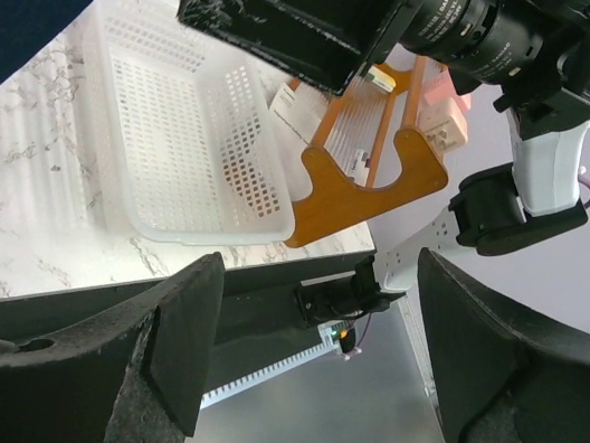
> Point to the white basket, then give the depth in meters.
(184, 129), 0.682 m
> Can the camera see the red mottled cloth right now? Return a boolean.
False
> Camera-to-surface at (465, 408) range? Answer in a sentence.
From the lens, the surface at (465, 408) is about 0.100 m away.
